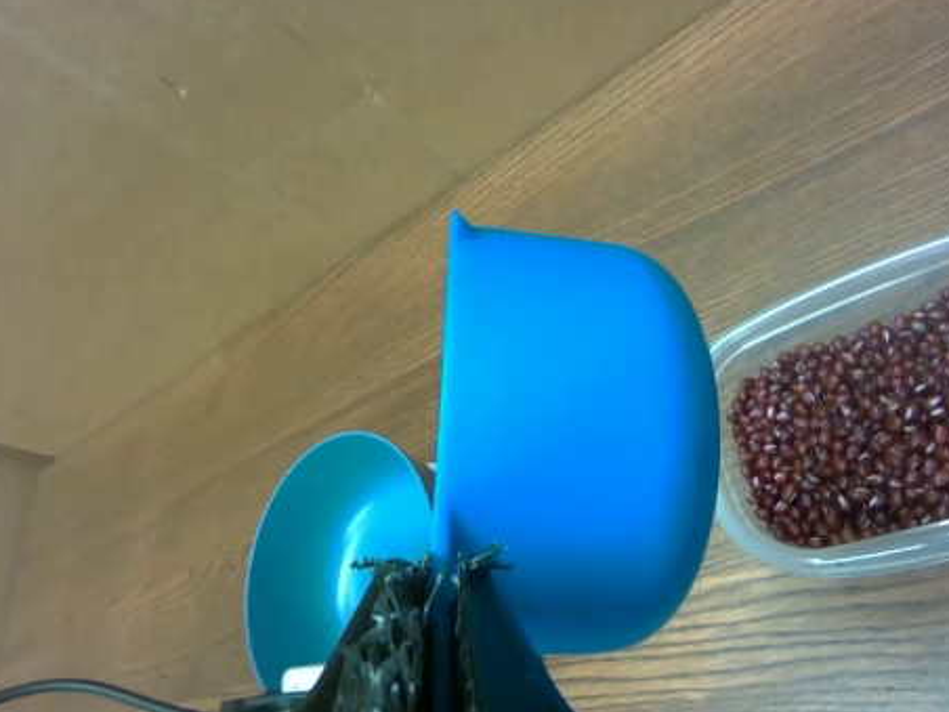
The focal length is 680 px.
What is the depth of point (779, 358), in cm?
32.6
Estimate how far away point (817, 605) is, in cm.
32.1
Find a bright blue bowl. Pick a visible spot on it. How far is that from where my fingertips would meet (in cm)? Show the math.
Where the fingertips would meet: pixel (451, 598), depth ≈ 9.5 cm
Bright blue bowl: pixel (347, 511), depth ≈ 47.4 cm
Forward = object depth - fingertip depth = 47.4 - 9.5 = 37.9 cm
Right of the fingertips ≈ -7.3 cm
Down from the fingertips ≈ 7.9 cm
Total distance = sqrt(forward^2 + right^2 + down^2) = sqrt(37.9^2 + (-7.3)^2 + 7.9^2) = 39.4 cm
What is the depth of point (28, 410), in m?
0.882
